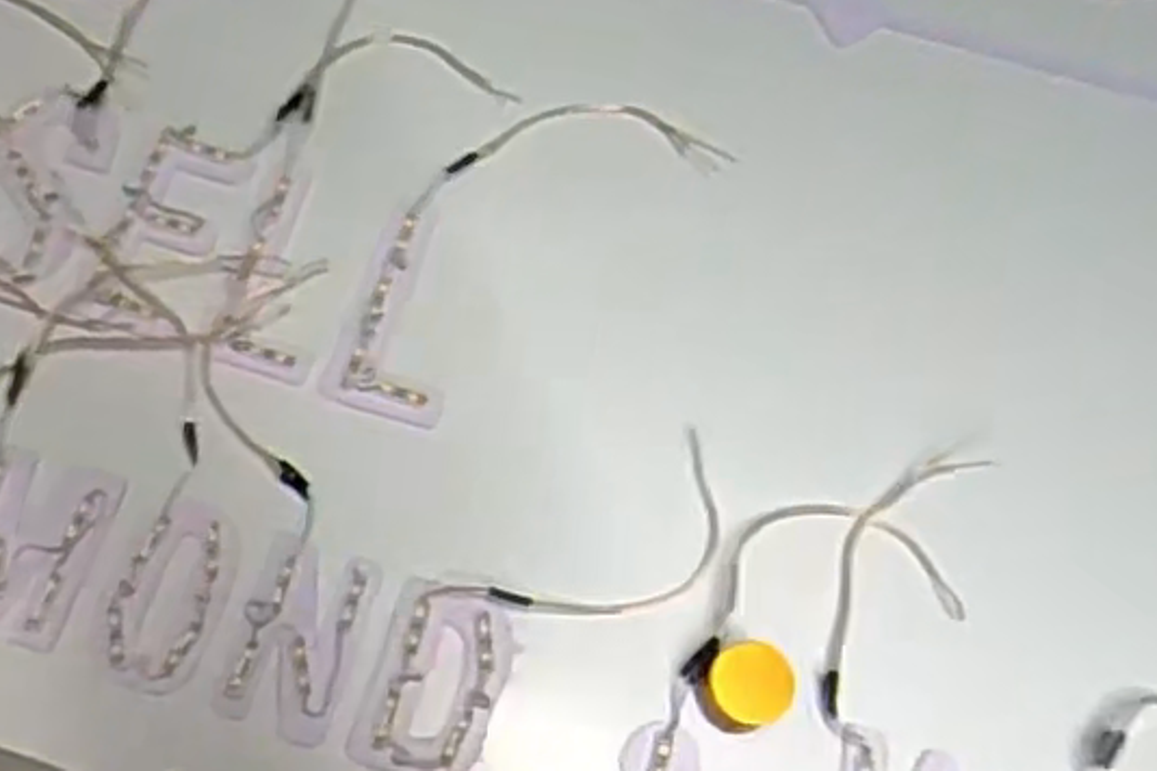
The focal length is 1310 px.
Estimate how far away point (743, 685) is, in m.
0.535
